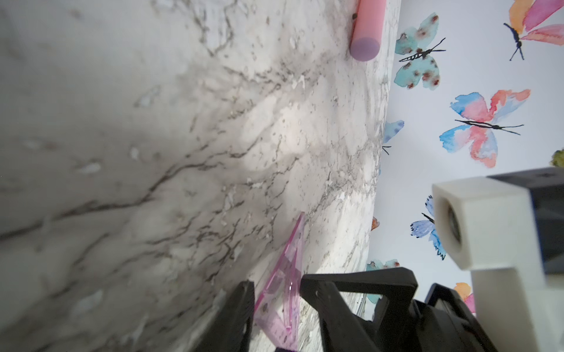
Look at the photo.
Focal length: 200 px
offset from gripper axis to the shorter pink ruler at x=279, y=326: 0.4 cm left, 5.5 cm down
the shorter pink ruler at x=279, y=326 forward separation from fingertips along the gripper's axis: 1.4 cm
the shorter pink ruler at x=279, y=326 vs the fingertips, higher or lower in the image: lower
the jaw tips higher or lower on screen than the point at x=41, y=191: lower
